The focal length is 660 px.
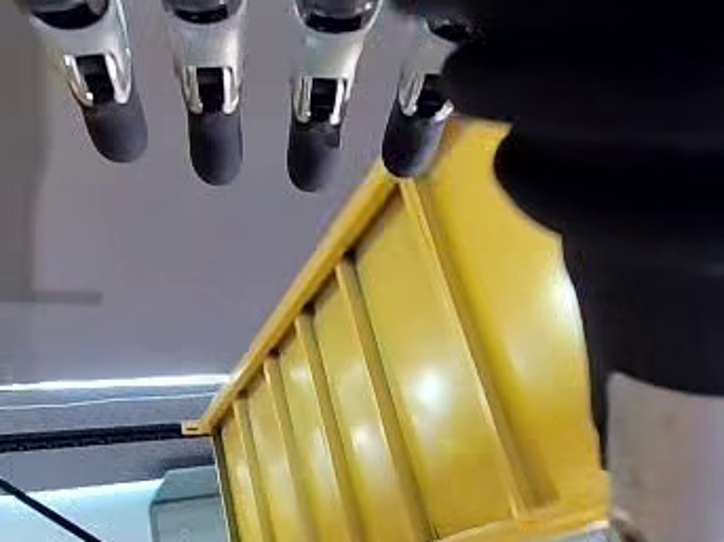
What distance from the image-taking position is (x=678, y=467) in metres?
0.076

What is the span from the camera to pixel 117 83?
147 millimetres

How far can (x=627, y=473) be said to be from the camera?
0.271 feet

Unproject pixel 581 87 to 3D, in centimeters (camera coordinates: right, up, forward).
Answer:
(1.6, 1.4, 5.8)

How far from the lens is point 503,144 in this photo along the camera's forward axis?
7.4cm

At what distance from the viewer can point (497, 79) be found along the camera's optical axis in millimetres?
65

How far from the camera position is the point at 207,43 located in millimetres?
137

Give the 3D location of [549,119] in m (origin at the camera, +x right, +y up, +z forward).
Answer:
(0.015, 0.012, 0.061)

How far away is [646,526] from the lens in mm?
82

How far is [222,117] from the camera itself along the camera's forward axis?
0.562 ft

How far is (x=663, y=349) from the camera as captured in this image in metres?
0.069
